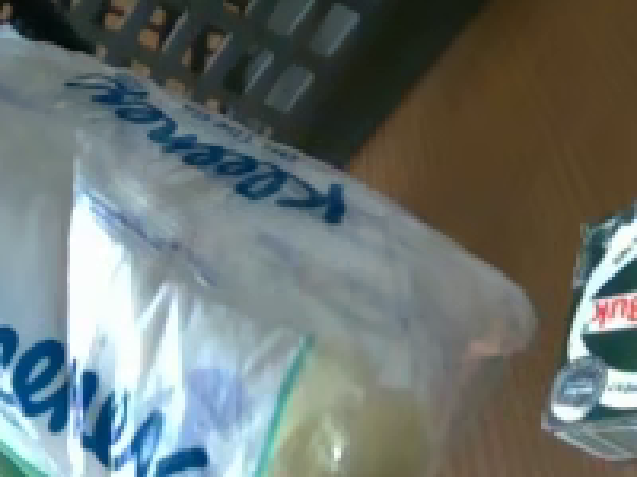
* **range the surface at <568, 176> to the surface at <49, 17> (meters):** 0.178
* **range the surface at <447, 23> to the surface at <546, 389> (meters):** 0.222
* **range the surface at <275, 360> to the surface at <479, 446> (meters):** 0.273
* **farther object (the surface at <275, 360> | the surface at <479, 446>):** surface at <479, 446>
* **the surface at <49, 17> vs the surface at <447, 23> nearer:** surface at <49, 17>
